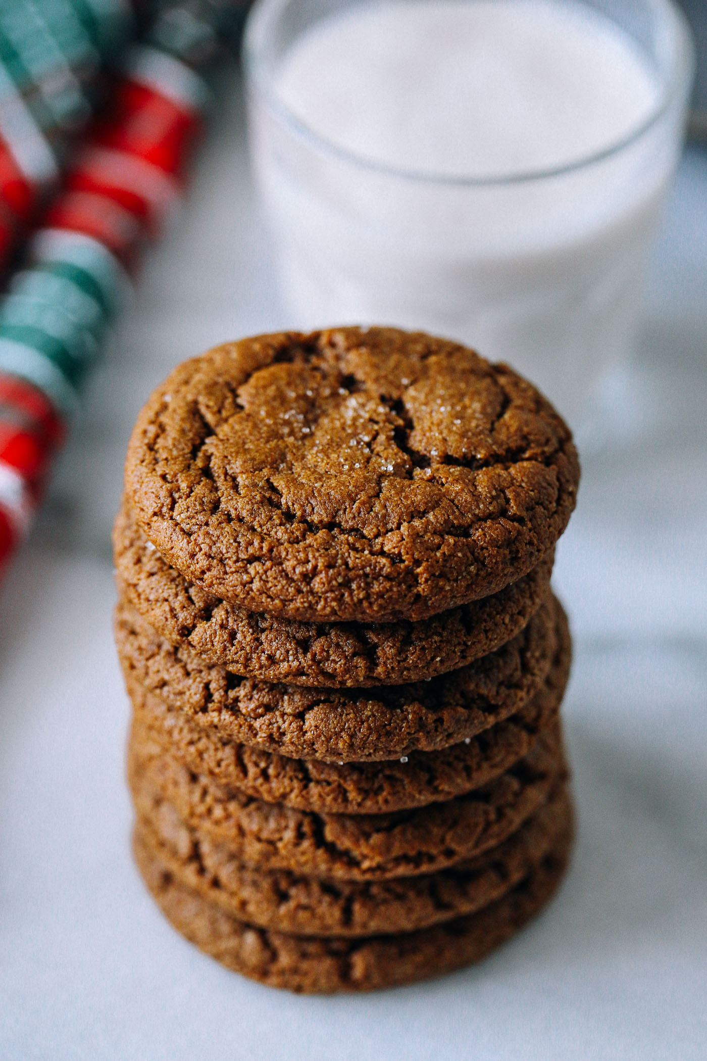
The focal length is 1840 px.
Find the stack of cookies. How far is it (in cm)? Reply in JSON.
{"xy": [348, 652], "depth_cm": 29.8}
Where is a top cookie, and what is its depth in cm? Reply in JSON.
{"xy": [351, 474], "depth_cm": 30.5}
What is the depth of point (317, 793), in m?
0.316
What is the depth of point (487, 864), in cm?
34.8
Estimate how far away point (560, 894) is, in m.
0.368
